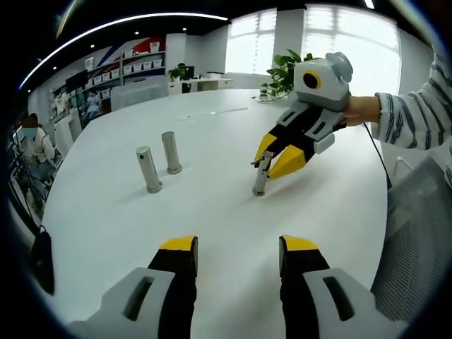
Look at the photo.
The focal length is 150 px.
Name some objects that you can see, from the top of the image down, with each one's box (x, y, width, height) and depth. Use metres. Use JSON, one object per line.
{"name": "green potted plant", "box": [260, 49, 59, 52], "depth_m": 0.679}
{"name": "white storage bin", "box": [143, 61, 10, 9], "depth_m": 2.974}
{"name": "white storage bin", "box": [132, 63, 10, 9], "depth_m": 2.800}
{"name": "black computer monitor", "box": [184, 66, 11, 14], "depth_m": 2.737}
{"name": "green potted plant", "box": [168, 66, 17, 15], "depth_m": 2.392}
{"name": "white desk", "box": [168, 78, 66, 17], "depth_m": 3.027}
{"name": "white desk", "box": [43, 90, 344, 249], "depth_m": 0.212}

